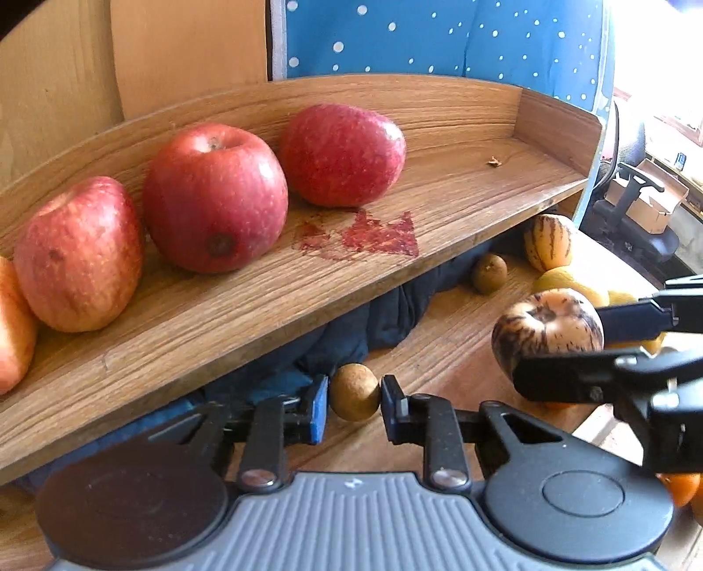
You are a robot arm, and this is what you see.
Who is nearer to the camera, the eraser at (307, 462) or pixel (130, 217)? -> Not in this picture
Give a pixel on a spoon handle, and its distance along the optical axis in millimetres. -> No spoon handle in this image
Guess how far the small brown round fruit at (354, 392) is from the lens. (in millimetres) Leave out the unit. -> 143
